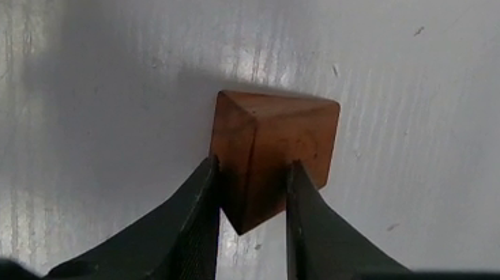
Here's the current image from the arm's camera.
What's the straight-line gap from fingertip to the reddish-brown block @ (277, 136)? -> roughly 1.3cm
